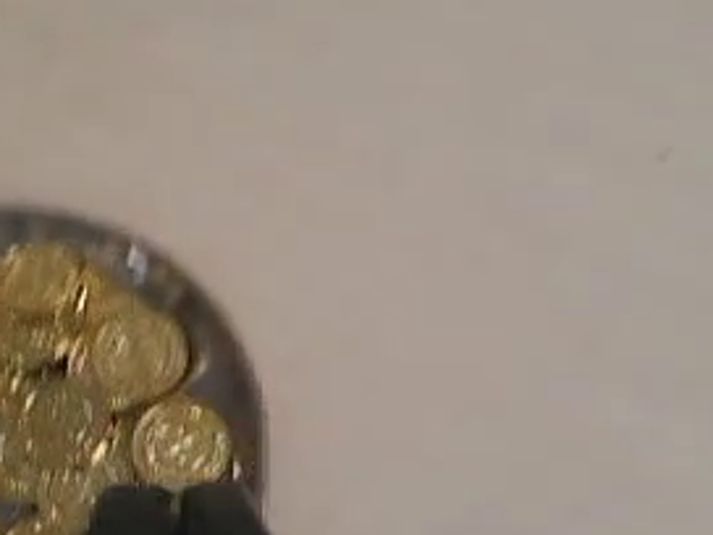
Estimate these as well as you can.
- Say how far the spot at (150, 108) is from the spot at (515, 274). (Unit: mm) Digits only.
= 160
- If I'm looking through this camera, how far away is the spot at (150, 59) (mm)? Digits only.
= 531
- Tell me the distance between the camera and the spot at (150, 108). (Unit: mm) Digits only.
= 519
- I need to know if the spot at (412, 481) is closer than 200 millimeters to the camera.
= Nope
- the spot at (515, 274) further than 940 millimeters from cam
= Nope
